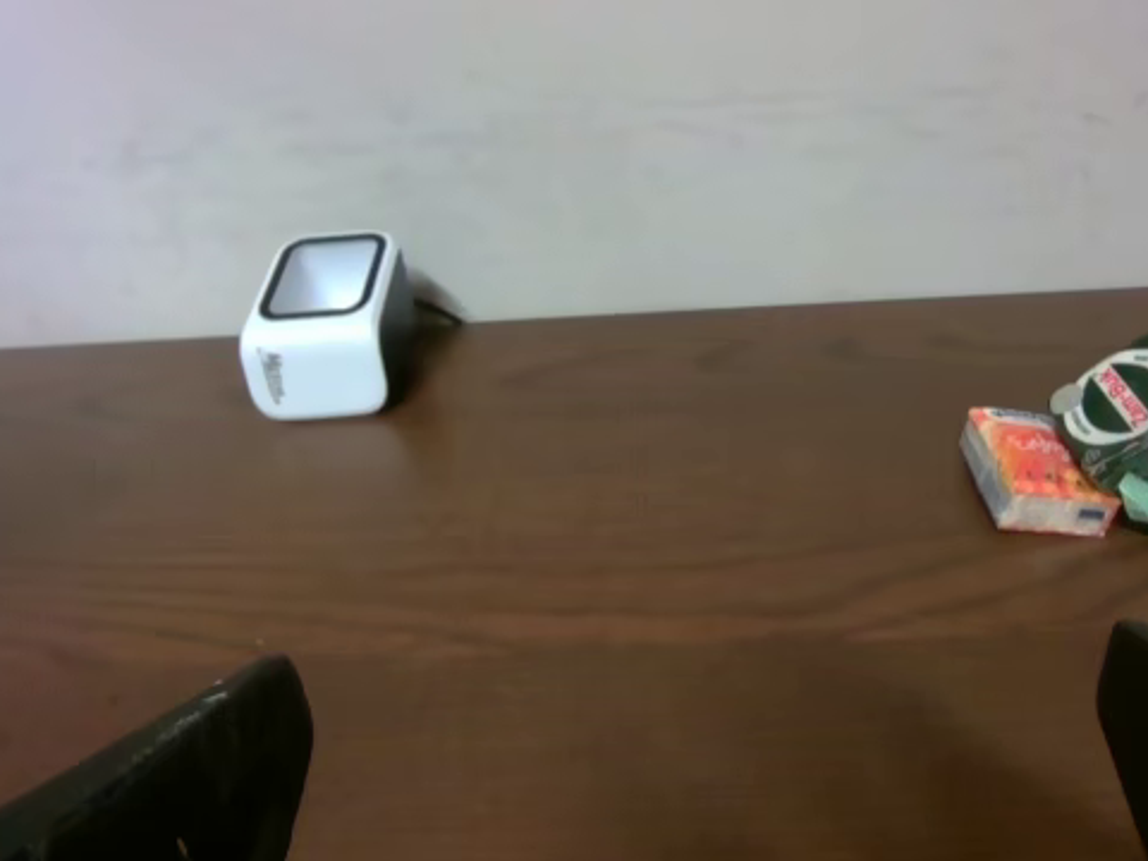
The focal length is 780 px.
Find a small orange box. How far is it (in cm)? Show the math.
Pixel: (1032, 467)
Edges: (971, 408), (1074, 534)
Apparent span = √((1074 − 971)² + (534 − 408)²) = 163 px
Physical span ≈ 8.0 cm
Depth = focal length × physical span ÷ apparent span = 780 × 8.0 ÷ 163 = 38.3 cm
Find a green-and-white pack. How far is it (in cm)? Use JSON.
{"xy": [1146, 414], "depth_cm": 34.2}
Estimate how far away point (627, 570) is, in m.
0.36
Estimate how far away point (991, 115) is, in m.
0.53
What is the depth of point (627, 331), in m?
0.59
